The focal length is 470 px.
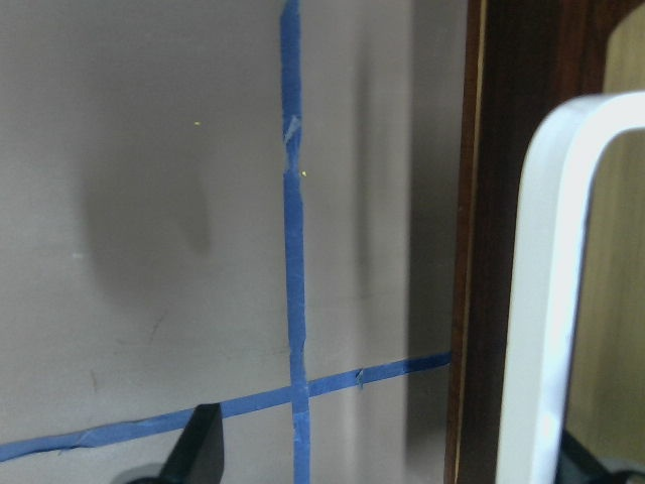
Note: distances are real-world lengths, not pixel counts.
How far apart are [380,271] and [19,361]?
18.3cm

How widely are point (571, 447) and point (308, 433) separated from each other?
0.184 meters

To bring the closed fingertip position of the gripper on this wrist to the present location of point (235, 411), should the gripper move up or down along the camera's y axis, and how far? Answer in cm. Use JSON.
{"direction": "down", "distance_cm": 3.4}

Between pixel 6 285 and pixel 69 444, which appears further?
pixel 69 444

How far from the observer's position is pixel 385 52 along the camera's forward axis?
241 mm

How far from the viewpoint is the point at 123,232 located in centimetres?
21.3

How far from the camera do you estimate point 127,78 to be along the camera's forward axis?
0.659 feet

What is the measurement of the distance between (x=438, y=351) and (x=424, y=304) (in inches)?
1.41

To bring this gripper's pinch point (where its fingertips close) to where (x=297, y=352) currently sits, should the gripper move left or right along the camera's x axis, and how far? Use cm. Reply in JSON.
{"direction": "left", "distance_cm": 2.8}

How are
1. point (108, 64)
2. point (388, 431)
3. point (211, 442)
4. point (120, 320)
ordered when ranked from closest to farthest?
point (211, 442), point (108, 64), point (120, 320), point (388, 431)

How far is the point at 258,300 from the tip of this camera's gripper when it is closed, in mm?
100

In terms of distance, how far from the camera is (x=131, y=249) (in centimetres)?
21.6

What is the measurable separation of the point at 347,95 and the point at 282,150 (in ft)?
0.145

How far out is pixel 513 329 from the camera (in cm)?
15.0

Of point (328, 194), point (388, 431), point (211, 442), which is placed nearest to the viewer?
point (211, 442)

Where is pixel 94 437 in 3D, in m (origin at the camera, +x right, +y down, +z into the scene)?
(-0.114, 0.096, 0.228)

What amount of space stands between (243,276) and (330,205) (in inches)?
2.31

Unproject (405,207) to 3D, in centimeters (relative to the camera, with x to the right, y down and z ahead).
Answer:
(4.5, -1.9, 26.5)

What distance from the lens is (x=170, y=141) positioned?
0.213 m

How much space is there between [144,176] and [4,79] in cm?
6.4

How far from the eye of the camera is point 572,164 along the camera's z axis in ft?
0.456

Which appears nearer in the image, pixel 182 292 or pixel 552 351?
pixel 552 351

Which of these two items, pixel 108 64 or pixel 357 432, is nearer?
pixel 108 64

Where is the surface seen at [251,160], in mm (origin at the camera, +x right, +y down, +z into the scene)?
(-37, -39, 228)

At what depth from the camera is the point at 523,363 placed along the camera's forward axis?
0.143 metres

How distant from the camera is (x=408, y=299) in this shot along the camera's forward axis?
0.279m

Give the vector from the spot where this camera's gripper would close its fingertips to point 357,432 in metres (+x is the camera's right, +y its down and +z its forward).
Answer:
(0.007, 0.059, 0.126)
